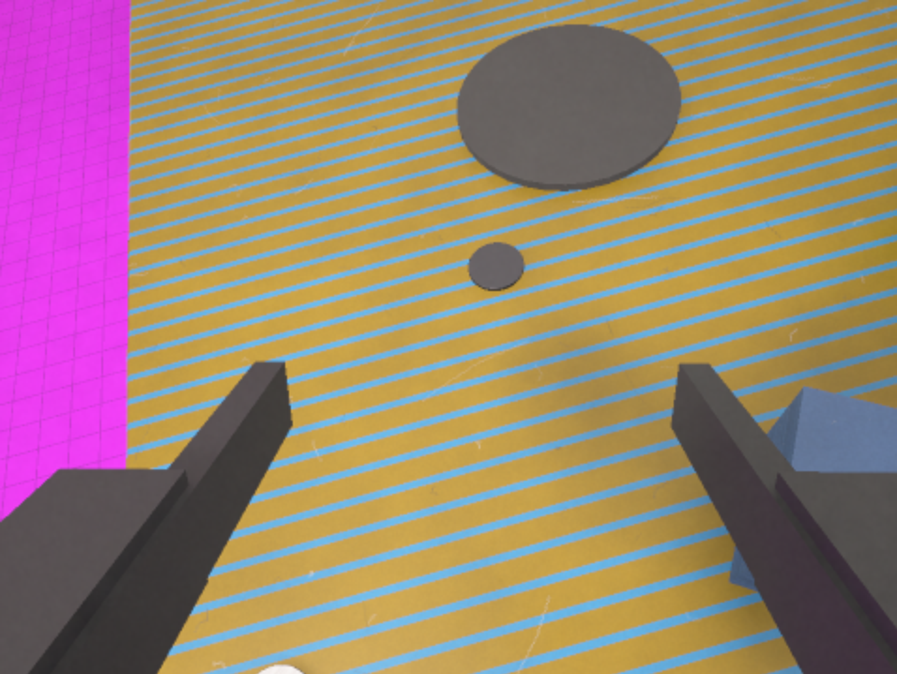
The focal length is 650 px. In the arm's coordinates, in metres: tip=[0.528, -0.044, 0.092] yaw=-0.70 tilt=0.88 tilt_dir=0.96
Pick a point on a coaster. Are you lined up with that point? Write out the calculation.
Coaster: pixel (569, 107)
Going straight down, the gripper lands at: (517, 523)
Offset right in the image ≈ 0.027 m
Offset up in the image ≈ 0.178 m
Image right, in the arm's axes = (cos(yaw), sin(yaw)) = (cos(-0.70), sin(-0.70)) = (0.765, -0.644)
Image up, in the arm's axes = (-sin(yaw), cos(yaw)) = (0.644, 0.765)
Move = offset right × image right + offset up × image up = 0.027 × (0.765, -0.644) + 0.178 × (0.644, 0.765) = (0.135, 0.119) m
Goal = tip + move = (0.528, -0.044) + (0.135, 0.119) = (0.663, 0.075) m
Distance to move = √(0.135² + 0.119²) = 0.180 m
Lined up (within 0.02 m)? 0.180 ≥ 0.02, so no
